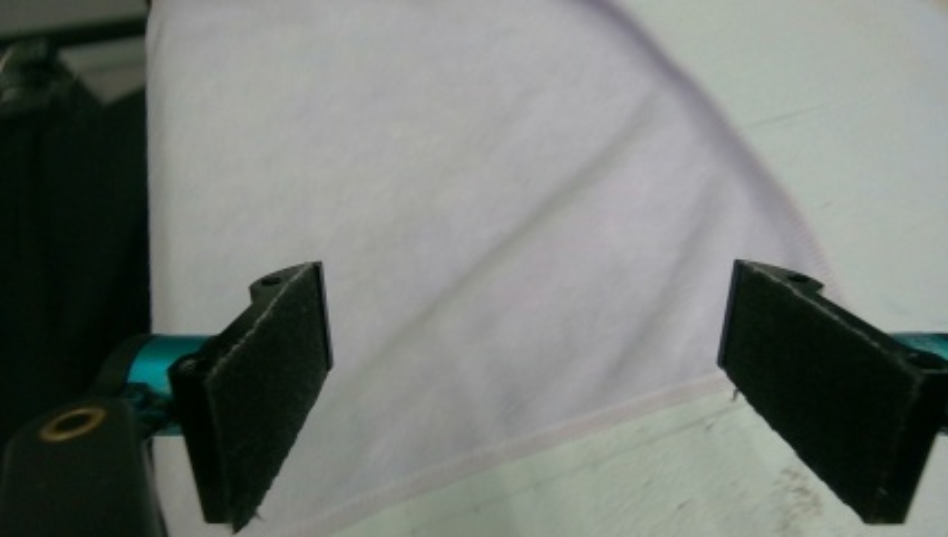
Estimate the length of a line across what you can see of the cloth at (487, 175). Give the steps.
Actual size: about 30.4 cm
Opposite edges: (152, 301), (701, 96)
Size in the image = sqrt((701 - 152)^2 + (301 - 96)^2) = 586 px
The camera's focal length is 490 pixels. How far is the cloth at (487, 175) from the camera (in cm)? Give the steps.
Distance from the camera = focal length * actual size / size in the image = 490 * 30.4 / 586 = 25.4 cm
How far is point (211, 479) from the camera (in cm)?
6.4
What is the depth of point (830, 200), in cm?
24.8
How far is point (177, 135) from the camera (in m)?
0.261
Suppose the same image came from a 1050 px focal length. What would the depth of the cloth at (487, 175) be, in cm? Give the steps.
Distance from the camera = focal length * actual size / size in the image = 1050 * 30.4 / 586 = 54.5 cm
